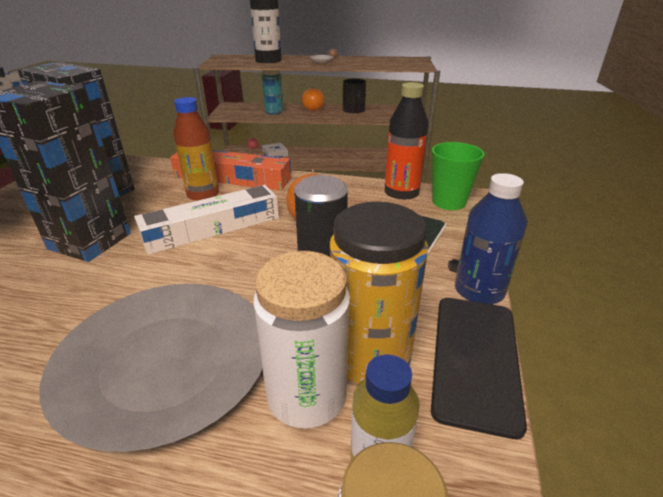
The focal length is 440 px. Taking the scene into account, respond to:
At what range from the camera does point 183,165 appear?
0.657 metres

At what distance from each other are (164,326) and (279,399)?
176 millimetres

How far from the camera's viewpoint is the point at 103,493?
31.7 cm

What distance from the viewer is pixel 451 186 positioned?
24.92 inches

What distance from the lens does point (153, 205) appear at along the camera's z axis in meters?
0.674

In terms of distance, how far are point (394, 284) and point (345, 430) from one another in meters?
0.132

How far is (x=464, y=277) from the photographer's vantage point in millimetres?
484

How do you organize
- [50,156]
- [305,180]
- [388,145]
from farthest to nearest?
[388,145], [50,156], [305,180]

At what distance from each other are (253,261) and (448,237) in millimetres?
263

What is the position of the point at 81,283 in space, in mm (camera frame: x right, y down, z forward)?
(-294, 42, 516)

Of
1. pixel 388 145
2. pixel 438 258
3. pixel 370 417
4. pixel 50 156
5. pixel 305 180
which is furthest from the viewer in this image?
pixel 388 145

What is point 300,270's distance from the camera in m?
0.313

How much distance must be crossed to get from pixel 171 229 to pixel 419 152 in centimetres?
36.6

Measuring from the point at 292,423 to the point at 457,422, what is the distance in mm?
135

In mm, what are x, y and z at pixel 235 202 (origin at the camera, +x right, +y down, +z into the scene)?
(-132, -63, 604)

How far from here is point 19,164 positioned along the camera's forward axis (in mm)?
497

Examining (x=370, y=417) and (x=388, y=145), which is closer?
(x=370, y=417)

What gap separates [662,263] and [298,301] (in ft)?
7.417

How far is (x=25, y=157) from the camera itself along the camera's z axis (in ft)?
1.595

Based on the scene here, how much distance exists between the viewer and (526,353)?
5.021ft

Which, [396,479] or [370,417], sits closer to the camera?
[396,479]

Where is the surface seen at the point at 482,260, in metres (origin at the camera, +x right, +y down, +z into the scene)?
(0.158, 0.012, 0.456)
